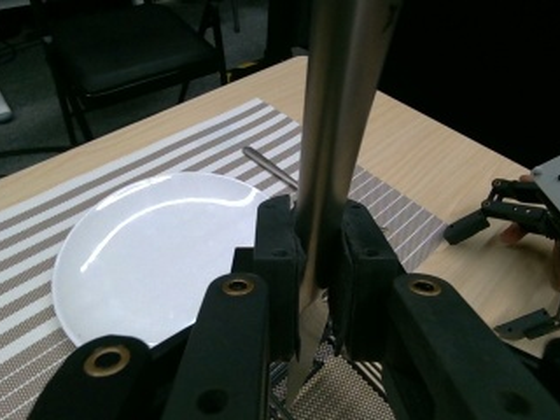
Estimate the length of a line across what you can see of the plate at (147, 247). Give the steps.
Physical span ≈ 18.8 cm
Opposite edges: (79, 344), (210, 173)
Apparent span = √((210 - 79)² + (344 - 173)²) = 215 px
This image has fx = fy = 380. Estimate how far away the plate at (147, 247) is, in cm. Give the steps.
Depth = focal length · physical span / apparent span = 380 · 18.8 / 215 = 33.2 cm
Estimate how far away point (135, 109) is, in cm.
152.6
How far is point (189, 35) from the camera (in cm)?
106.6
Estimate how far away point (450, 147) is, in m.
0.46
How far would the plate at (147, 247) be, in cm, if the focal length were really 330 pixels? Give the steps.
Depth = focal length · physical span / apparent span = 330 · 18.8 / 215 = 28.9 cm
